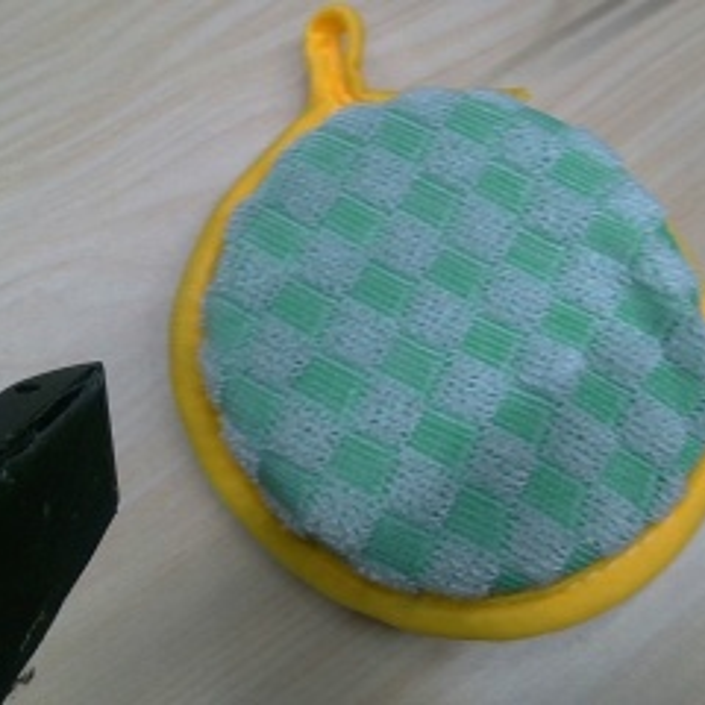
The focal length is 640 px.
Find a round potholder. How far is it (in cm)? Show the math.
Position in the image: (456, 371)
Opposite edges: (339, 598), (578, 130)
Span in pixels = √((578 − 339)² + (598 − 130)²) = 525 px
Actual span ≈ 11.1 cm
Distance from the camera = focal length × actual span ÷ span in pixels = 640 × 11.1 ÷ 525 = 13.5 cm
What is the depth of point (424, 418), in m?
0.12
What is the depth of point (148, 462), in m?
0.15
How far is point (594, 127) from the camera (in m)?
0.17
